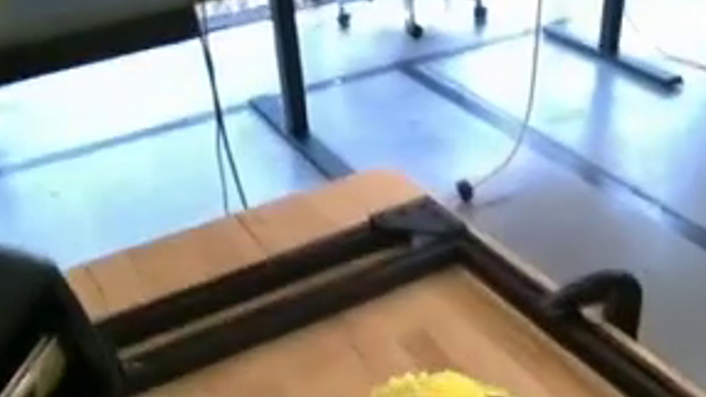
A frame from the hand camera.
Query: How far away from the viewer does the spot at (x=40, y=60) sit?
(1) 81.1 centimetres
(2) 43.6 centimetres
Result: (1)
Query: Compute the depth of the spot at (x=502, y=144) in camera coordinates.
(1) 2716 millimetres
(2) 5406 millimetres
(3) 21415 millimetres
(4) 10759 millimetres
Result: (1)
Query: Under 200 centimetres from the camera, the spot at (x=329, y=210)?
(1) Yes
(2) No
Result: (1)
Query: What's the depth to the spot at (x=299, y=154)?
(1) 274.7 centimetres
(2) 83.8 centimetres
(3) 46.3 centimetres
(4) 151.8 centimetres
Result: (1)
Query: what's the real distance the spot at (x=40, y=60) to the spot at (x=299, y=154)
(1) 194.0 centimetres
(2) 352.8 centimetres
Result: (1)
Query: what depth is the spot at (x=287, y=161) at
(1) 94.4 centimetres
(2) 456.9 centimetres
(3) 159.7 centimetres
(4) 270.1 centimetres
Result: (4)
